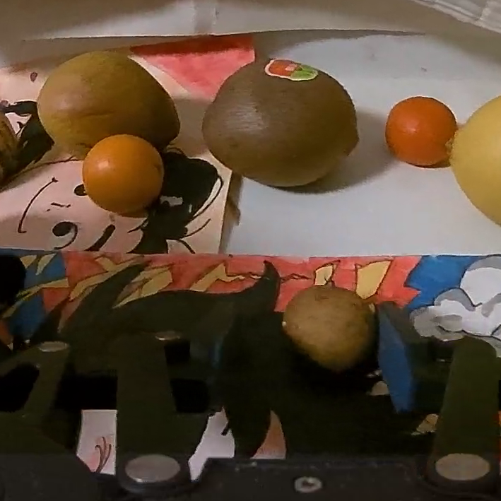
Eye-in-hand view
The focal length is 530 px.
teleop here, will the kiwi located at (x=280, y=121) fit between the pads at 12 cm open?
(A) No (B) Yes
(B) Yes
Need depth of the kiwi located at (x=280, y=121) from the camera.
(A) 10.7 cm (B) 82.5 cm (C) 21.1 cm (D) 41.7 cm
(C) 21.1 cm
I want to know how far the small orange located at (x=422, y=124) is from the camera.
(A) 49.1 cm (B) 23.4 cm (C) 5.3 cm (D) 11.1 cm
(B) 23.4 cm
